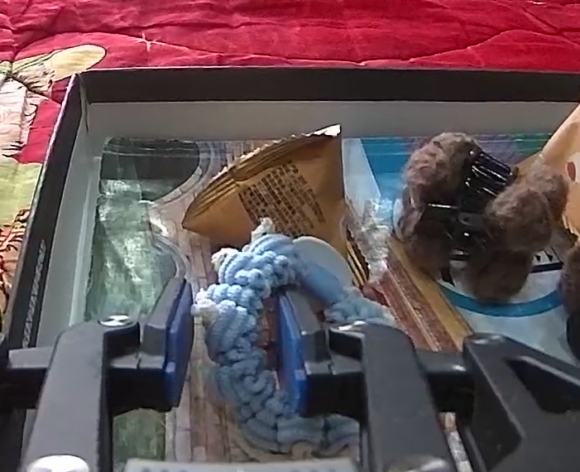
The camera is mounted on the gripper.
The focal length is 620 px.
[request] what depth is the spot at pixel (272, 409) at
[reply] That's 14.2 cm.
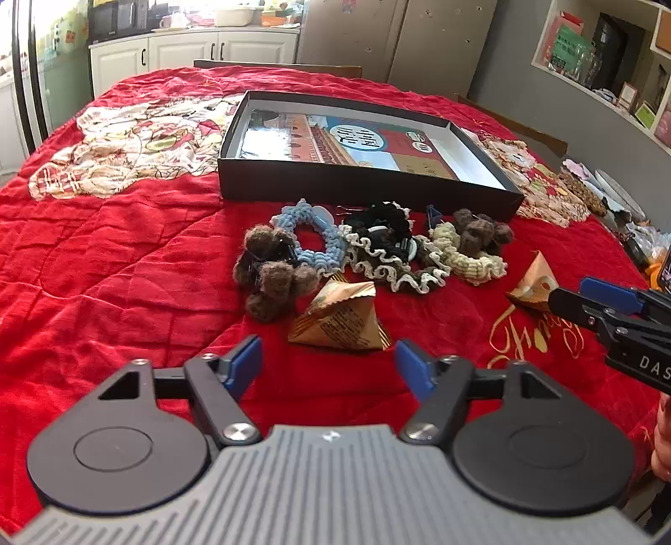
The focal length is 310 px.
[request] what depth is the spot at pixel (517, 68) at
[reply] That's 107.8 cm.
